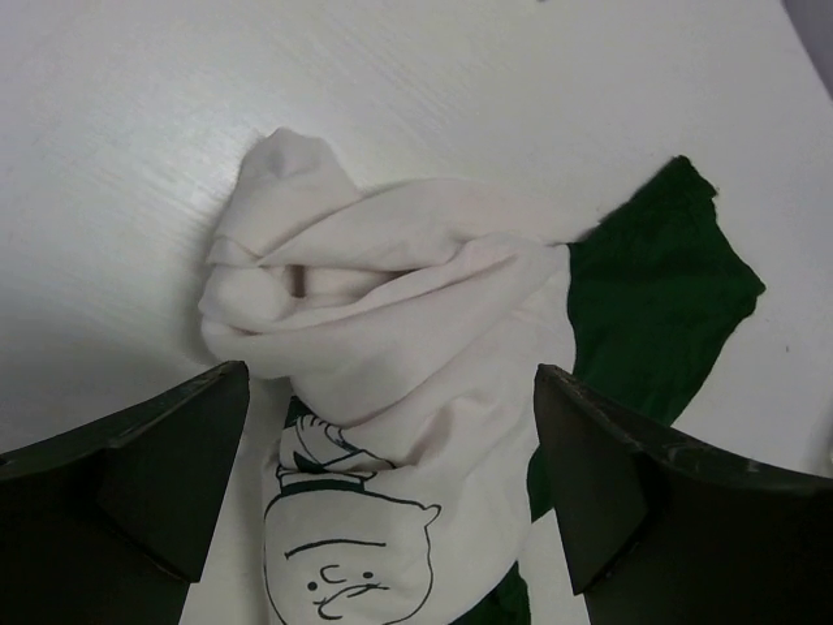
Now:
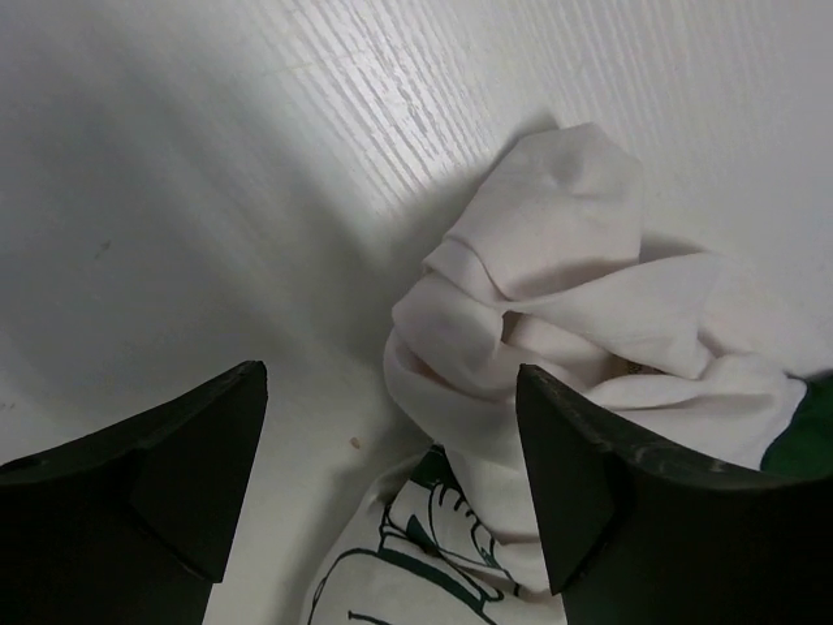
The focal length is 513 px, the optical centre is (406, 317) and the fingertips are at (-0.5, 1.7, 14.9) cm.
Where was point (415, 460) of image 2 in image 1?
[285, 415]
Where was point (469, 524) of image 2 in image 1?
[322, 429]
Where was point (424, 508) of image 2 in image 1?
[297, 440]
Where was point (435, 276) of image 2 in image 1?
[217, 267]
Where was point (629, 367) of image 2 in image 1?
[395, 276]
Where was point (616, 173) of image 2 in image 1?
[308, 151]
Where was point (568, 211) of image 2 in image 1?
[283, 187]
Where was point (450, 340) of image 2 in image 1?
[239, 302]
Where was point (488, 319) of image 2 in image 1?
[258, 277]
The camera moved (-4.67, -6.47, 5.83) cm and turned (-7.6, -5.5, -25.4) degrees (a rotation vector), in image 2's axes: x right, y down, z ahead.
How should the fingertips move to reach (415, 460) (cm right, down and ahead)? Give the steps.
Match in image 1: (285, 415)
Lens distortion: small
Corrected for the turn = (285, 415) rotated by (7.6, 5.5, 25.4) degrees = (321, 298)
Parallax in y = 298 - 460 = -162 px
Pixels from centre = 298 - 317 = -19 px
Depth = (focal length · move down - pixels from centre · move ahead) / parallax = (513 · (-6.47) - (-19) · 5.83) / (-162) = (-3319.11 - (-110.77)) / (-162) = -3208.34 / (-162) = 19.8 cm
Right of the camera = (x - centre x) · depth / focal length = (415 - 406) · 19.8 / 513 = 0.3 cm
Down from the camera = (y - centre y) · depth / focal length = (460 - 317) · 19.8 / 513 = 5.5 cm
From the fingertips = (right, down, depth) - fingertips = (0.3, 5.5, 19.8) - (-0.5, 1.7, 14.9) = (0.8, 3.8, 4.9) cm
Would closing now pinch that exact spot? no
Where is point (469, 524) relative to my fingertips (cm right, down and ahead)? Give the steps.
Match in image 1: (322, 429)
Lens distortion: small
Corrected for the turn = (322, 429) rotated by (7.6, 5.5, 25.4) degrees = (347, 326)
Parallax in y = 326 - 524 = -198 px
Pixels from centre = 326 - 317 = 9 px
Depth = (focal length · move down - pixels from centre · move ahead) / parallax = (513 · (-6.47) - 9 · 5.83) / (-198) = (-3319.11 - 52.47) / (-198) = -3371.58 / (-198) = 17.0 cm
Right of the camera = (x - centre x) · depth / focal length = (469 - 406) · 17.0 / 513 = 2.1 cm
Down from the camera = (y - centre y) · depth / focal length = (524 - 317) · 17.0 / 513 = 6.9 cm
From the fingertips = (right, down, depth) - fingertips = (2.1, 6.9, 17.0) - (-0.5, 1.7, 14.9) = (2.6, 5.2, 2.1) cm
Would closing now pinch that exact spot? no
